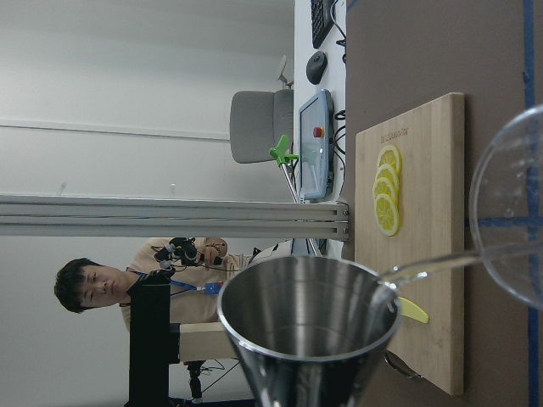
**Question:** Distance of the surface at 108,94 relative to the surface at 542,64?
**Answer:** 100.5 in

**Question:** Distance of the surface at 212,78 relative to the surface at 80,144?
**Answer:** 37.0 in

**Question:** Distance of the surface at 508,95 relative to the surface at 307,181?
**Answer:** 32.5 in

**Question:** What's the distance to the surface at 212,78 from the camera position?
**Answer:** 104.0 in

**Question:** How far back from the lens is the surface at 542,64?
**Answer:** 13.4 in

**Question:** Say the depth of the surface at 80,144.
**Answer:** 95.3 in

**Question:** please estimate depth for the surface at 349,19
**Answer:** 28.7 in

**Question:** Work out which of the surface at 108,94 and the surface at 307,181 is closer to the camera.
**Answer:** the surface at 307,181

